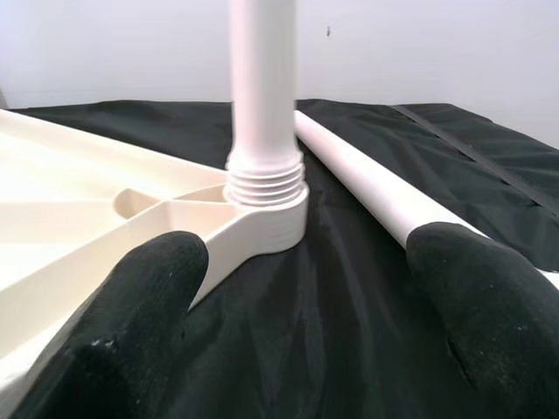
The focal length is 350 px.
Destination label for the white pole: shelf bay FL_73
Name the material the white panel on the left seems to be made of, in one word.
Plastic
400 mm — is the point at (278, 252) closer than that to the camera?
Yes
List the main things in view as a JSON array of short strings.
["white plastic panel", "upright white post", "white pole lying down", "black cloth", "black gripper fingers", "white wall"]
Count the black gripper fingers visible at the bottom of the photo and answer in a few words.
Two fingers
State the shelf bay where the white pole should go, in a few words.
Shelf bay FL_73
